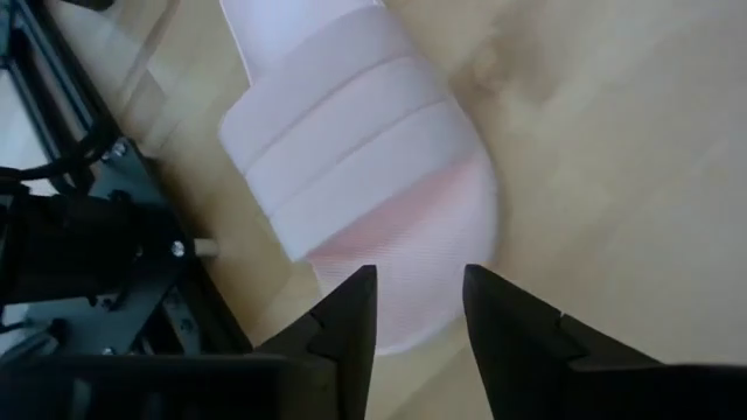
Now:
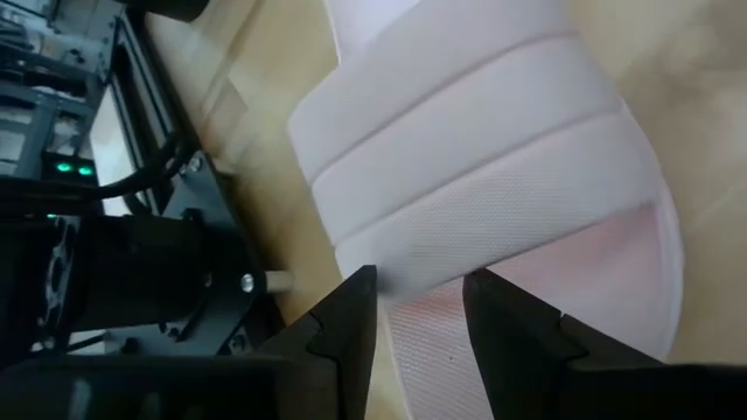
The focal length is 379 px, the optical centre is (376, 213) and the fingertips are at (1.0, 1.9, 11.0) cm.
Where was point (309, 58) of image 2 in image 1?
[222, 59]
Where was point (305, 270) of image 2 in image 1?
[230, 237]
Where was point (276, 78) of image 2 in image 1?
[194, 74]
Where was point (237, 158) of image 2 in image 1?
[160, 142]
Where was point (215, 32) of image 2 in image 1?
[129, 24]
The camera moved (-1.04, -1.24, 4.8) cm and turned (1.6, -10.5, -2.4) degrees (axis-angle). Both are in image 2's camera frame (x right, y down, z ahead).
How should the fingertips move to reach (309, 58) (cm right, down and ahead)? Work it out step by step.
Same point in image 1: (222, 59)
Lens distortion: small, but the parallax is too slight for a reliable depth
Depth ~ 21.3 cm
Right of the camera = (x - centre x) * depth / focal length = (309 - 376) * 21.3 / 379 = -3.8 cm
Down from the camera = (y - centre y) * depth / focal length = (58 - 213) * 21.3 / 379 = -8.7 cm
Offset = (right, down, depth) - fingertips = (-3.8, -8.7, 21.3) - (1.0, 1.9, 11.0) = (-4.8, -10.6, 10.3) cm
Between the fingers? no
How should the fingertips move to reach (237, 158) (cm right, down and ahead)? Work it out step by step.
Same point in image 1: (160, 142)
Lens distortion: small, but the parallax is too slight for a reliable depth
Depth ~ 24.5 cm
Right of the camera = (x - centre x) * depth / focal length = (237 - 376) * 24.5 / 379 = -9.0 cm
Down from the camera = (y - centre y) * depth / focal length = (158 - 213) * 24.5 / 379 = -3.6 cm
Offset = (right, down, depth) - fingertips = (-9.0, -3.6, 24.5) - (1.0, 1.9, 11.0) = (-10.0, -5.5, 13.5) cm
Between the fingers? no
